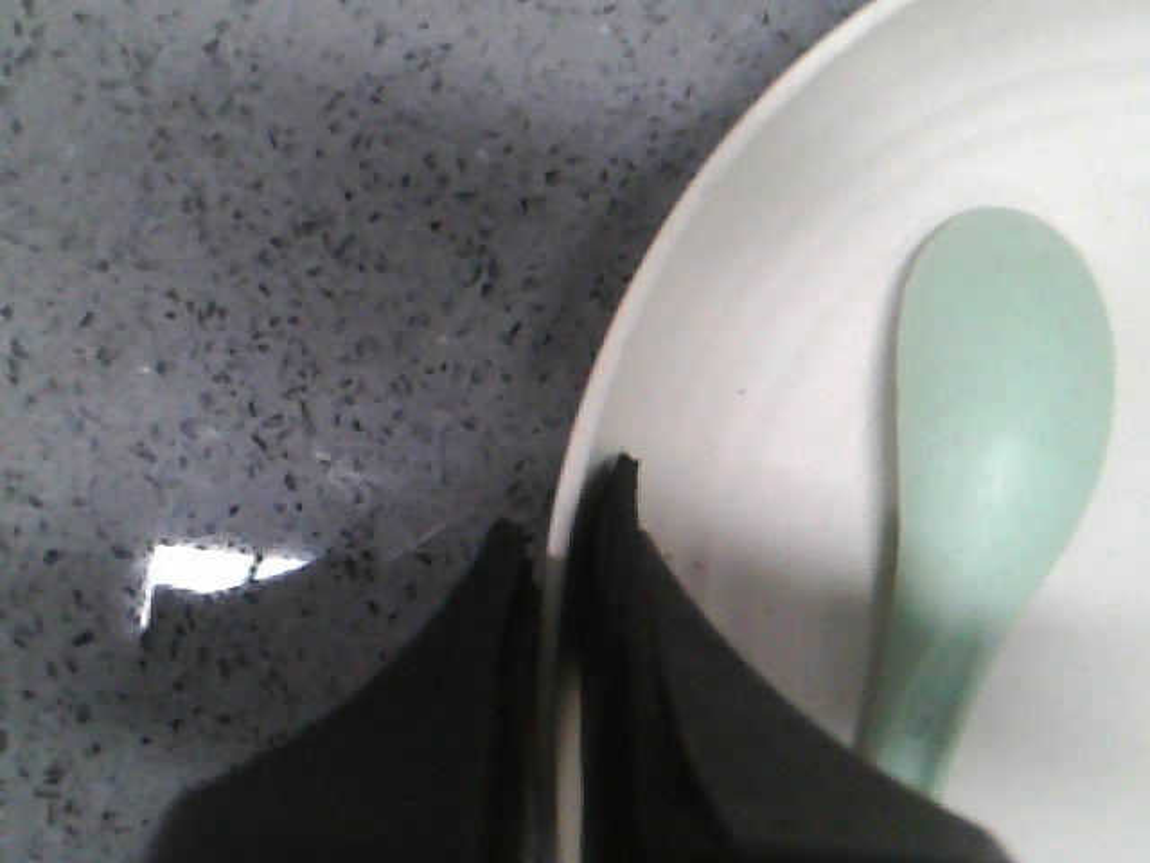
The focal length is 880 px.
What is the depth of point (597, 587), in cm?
10.5
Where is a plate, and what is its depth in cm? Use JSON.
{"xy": [741, 378], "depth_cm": 14.0}
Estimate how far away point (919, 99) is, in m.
0.136
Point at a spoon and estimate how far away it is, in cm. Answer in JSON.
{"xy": [1003, 376], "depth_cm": 14.2}
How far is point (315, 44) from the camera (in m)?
0.142
